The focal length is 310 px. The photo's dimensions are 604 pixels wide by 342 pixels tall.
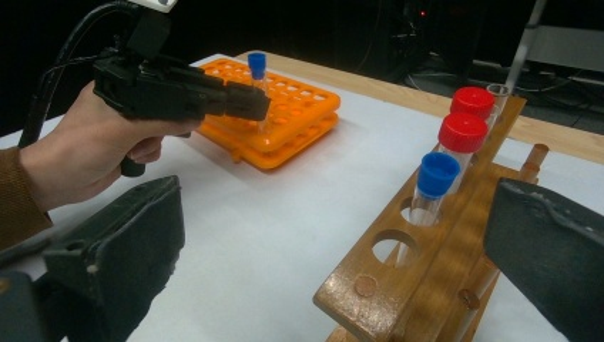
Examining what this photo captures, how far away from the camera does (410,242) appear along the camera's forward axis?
0.16 metres

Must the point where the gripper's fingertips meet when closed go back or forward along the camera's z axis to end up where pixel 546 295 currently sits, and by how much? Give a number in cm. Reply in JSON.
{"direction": "back", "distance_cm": 4.2}

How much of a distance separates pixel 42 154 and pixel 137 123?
0.07 metres

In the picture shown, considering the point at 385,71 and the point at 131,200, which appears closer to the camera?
the point at 131,200

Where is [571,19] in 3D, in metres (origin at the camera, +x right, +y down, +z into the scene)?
(1.256, -0.703, 1.432)

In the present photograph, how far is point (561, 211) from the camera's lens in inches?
2.62

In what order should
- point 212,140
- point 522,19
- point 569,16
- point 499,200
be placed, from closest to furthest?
point 499,200, point 212,140, point 569,16, point 522,19

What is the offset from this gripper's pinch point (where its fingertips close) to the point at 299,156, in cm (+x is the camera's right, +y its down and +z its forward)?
(-1.1, -2.3, 24.6)

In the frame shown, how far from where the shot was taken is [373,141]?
0.37 m

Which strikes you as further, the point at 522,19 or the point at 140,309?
the point at 522,19

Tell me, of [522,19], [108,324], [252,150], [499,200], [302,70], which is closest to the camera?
[108,324]

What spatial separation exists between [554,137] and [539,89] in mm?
1605

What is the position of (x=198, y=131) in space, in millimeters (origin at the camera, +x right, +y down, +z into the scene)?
(-134, -50, 403)

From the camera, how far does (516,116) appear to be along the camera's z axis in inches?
9.22

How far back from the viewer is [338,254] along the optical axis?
0.25 m

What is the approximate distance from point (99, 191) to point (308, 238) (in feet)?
0.63

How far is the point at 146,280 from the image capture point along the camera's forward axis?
0.07 m

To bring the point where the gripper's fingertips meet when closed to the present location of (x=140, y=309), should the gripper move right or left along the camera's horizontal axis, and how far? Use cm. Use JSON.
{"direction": "left", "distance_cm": 4.5}

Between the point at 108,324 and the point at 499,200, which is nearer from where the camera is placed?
the point at 108,324

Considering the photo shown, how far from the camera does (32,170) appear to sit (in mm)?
235

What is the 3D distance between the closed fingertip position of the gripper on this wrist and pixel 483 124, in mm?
92

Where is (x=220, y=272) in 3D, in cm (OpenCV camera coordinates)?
(-6.5, 8.2, 24.9)

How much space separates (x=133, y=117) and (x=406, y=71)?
1.88 metres

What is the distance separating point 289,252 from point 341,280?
0.12 meters

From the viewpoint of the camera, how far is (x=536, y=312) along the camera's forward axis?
0.20 m

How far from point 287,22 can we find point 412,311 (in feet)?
5.44

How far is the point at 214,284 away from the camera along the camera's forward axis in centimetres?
24.1
